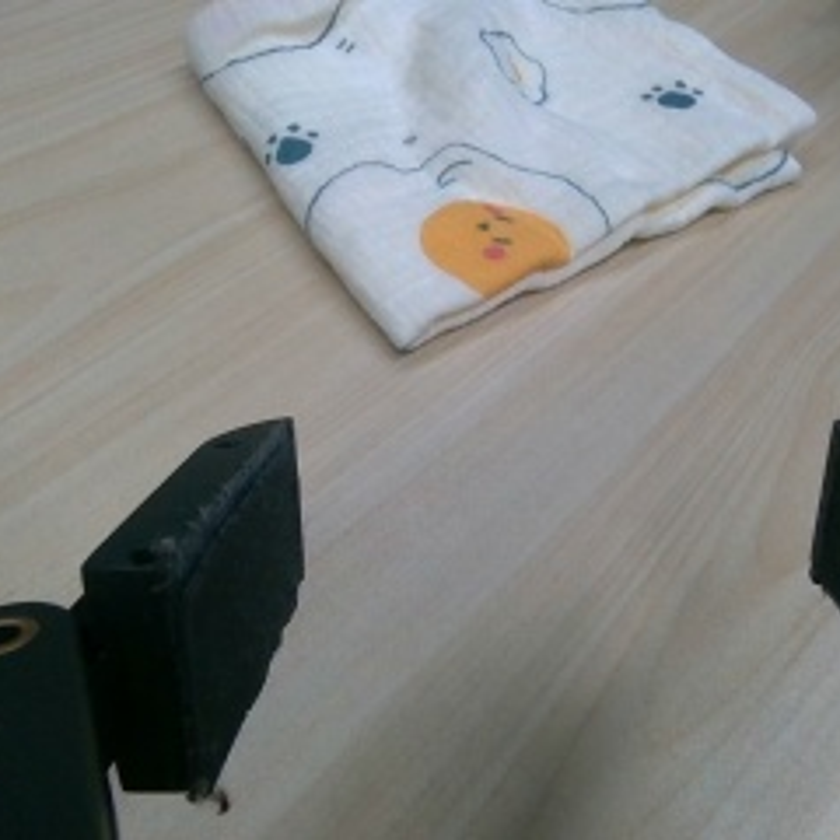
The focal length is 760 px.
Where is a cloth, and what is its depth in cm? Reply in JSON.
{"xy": [484, 134], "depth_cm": 20.8}
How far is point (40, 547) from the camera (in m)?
0.145
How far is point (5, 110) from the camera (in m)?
0.224
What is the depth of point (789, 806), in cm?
12.8
